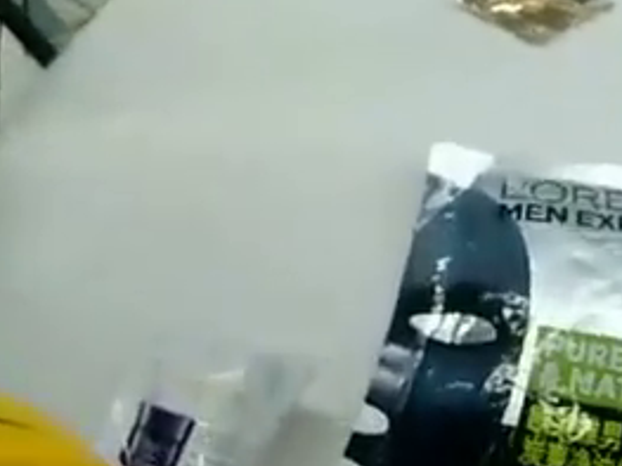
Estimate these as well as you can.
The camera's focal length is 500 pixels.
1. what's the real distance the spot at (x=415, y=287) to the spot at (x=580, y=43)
14.7 centimeters
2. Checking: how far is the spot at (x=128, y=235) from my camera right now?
22.6 centimeters
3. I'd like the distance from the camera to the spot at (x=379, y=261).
16.4 centimeters
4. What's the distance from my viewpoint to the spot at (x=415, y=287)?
14.9 centimeters
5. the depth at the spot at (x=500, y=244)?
14.6 centimeters
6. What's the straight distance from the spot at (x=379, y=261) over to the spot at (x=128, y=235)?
12.4 centimeters
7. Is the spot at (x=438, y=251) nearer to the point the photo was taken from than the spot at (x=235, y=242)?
yep
